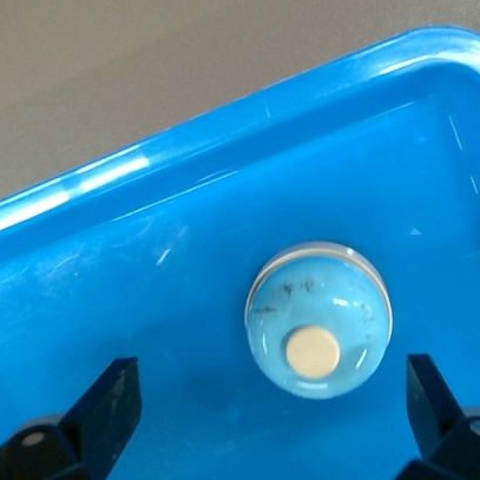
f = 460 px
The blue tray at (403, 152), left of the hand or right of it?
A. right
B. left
A
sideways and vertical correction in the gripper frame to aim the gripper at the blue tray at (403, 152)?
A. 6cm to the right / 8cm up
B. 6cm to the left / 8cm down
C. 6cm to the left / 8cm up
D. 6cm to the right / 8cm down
A
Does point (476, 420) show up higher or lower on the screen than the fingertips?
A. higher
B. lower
B
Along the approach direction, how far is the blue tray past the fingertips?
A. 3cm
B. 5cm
B
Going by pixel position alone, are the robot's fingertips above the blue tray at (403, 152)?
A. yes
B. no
B
